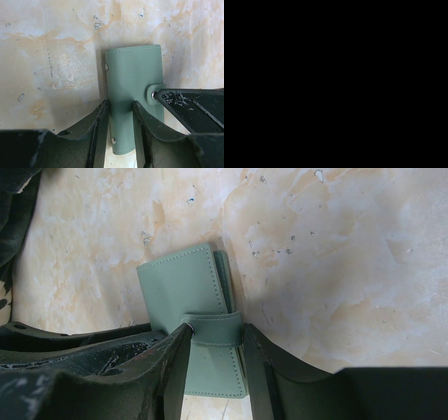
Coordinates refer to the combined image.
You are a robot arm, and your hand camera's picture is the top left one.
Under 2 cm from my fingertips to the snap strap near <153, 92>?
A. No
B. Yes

A. No

